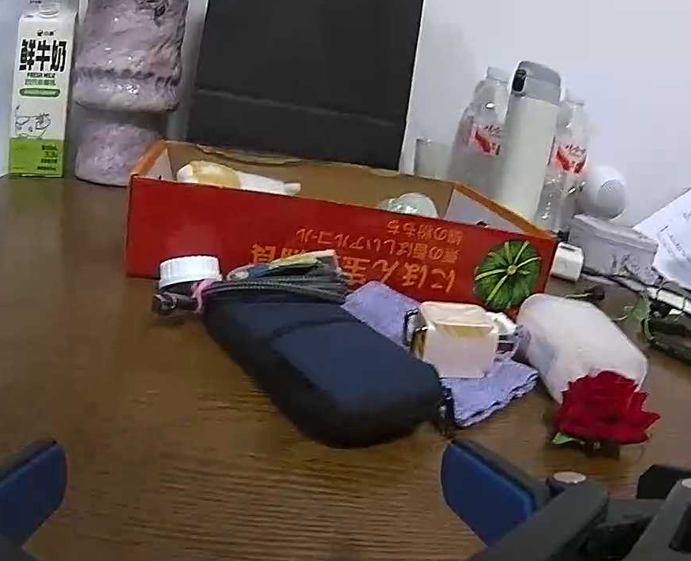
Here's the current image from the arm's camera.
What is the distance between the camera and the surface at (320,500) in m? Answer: About 0.219 meters
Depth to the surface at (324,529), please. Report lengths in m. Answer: About 0.204 meters
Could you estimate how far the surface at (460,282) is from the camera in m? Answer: About 0.446 meters
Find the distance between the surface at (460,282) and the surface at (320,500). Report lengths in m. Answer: About 0.261 meters
